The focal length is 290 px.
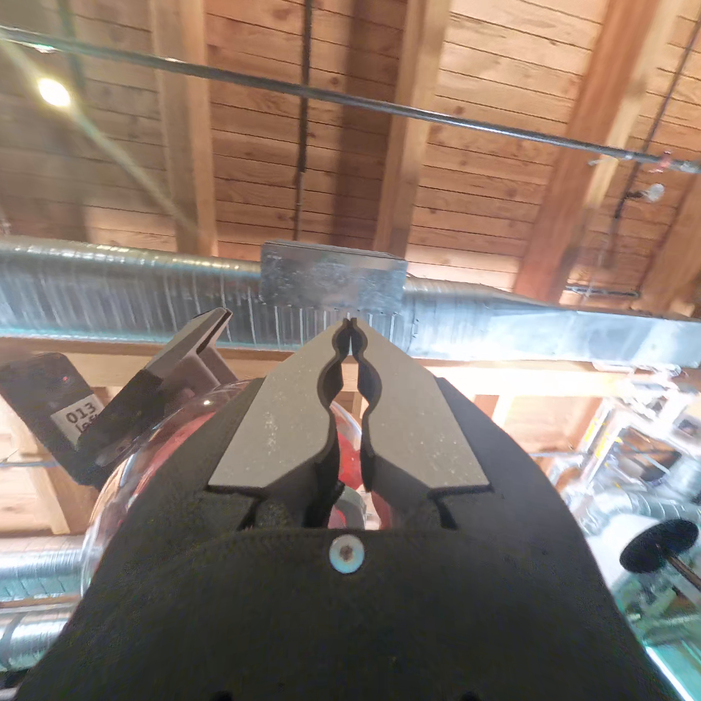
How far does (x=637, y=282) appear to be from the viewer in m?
2.66

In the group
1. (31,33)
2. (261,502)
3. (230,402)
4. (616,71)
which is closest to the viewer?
(261,502)

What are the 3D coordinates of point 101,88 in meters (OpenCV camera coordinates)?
(-1.399, -1.473, 1.653)

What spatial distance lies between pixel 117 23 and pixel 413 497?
2634 mm

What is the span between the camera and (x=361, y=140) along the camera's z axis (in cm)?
193.8

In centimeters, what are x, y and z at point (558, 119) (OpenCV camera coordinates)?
(144.6, -160.1, 204.2)

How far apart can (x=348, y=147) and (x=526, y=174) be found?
1.32m

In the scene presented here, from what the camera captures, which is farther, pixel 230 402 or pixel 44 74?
pixel 44 74

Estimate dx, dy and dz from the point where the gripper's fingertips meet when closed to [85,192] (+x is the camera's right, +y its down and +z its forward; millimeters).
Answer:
(-1655, -970, 1682)

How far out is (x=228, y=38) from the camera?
5.412ft

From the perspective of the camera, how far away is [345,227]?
7.030 ft

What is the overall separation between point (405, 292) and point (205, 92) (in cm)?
161.5

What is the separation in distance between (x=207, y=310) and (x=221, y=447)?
4.856ft

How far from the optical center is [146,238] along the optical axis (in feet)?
6.51

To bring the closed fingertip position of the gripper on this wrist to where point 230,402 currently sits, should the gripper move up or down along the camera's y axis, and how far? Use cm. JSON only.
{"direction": "down", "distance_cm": 3.0}

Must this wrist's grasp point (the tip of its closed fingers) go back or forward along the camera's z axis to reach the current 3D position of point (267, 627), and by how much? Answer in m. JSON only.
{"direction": "back", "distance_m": 0.111}

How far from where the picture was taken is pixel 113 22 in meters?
1.56

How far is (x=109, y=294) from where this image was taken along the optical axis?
4.271ft

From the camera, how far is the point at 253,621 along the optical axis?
0.04 metres

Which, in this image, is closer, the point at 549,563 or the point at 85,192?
the point at 549,563

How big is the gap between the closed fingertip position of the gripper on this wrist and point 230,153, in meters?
2.24

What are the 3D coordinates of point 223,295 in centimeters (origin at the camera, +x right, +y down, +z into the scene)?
(-59.0, -25.6, 137.1)

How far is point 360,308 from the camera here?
4.879ft

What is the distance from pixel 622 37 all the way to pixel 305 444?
2.97 metres

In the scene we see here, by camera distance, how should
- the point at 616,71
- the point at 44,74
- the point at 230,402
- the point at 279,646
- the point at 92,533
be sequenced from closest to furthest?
the point at 279,646, the point at 230,402, the point at 92,533, the point at 44,74, the point at 616,71

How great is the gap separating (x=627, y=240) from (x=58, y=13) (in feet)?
13.28

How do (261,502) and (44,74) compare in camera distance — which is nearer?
(261,502)
